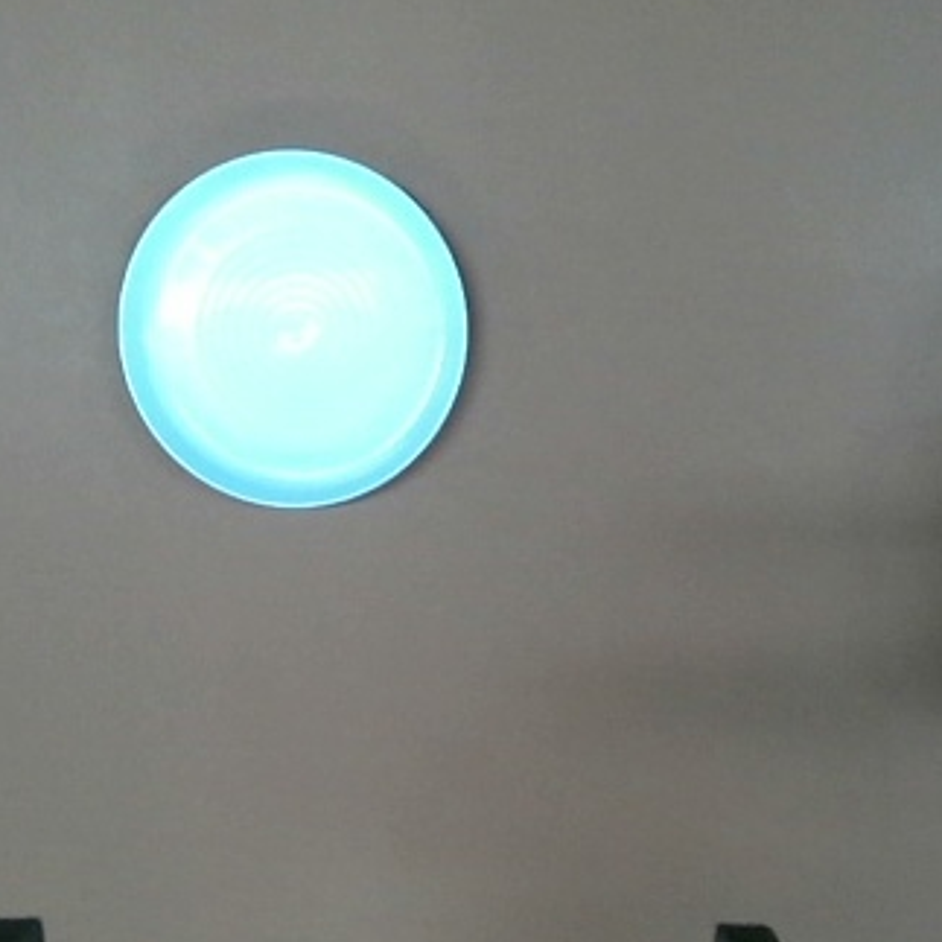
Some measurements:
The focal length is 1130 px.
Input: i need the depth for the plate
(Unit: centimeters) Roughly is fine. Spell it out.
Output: sixty centimetres
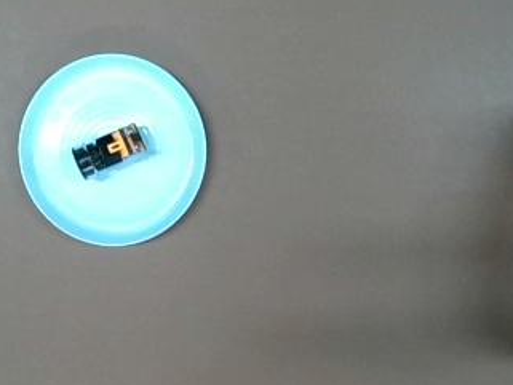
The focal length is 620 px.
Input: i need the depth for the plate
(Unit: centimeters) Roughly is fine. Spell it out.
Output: sixty-two centimetres
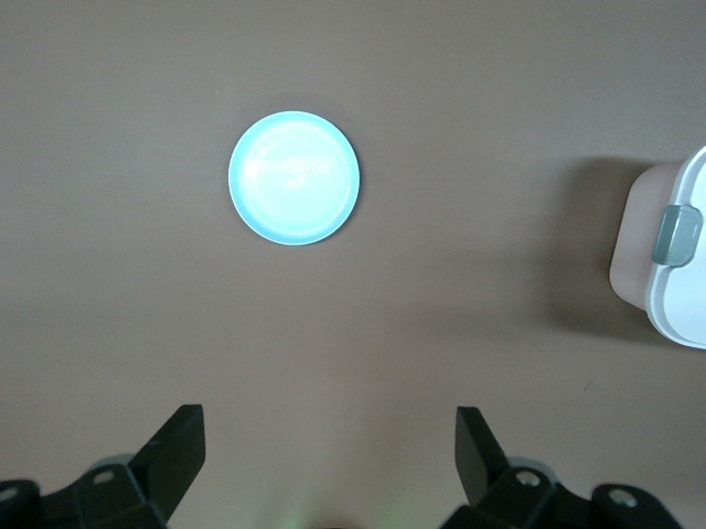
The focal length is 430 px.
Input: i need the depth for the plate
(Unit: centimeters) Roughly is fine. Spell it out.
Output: sixty-one centimetres
